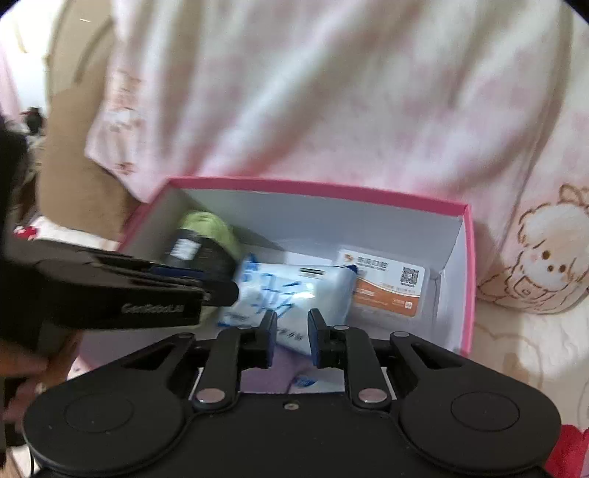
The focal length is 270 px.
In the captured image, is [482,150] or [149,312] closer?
[149,312]

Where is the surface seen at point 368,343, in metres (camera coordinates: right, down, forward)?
(0.025, 0.029, 0.083)

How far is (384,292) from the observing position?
0.22 m

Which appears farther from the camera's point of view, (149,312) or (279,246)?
(279,246)

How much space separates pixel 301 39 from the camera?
16.1 cm

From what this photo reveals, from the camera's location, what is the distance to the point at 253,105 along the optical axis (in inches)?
8.31

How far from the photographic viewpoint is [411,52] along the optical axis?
0.14 meters

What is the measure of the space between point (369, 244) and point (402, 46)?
0.17m

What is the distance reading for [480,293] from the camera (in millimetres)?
212

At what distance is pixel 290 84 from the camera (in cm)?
18.5

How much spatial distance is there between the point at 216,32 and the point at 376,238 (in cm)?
23.4

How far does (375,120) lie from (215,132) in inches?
5.93

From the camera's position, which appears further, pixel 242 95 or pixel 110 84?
pixel 110 84

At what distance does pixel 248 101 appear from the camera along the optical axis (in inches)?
8.31

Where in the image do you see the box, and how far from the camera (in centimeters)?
(467, 279), 14.1 centimeters

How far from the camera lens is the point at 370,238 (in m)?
0.23

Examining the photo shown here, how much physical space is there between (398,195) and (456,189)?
48mm

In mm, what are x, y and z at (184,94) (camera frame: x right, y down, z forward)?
(-105, -157, 220)
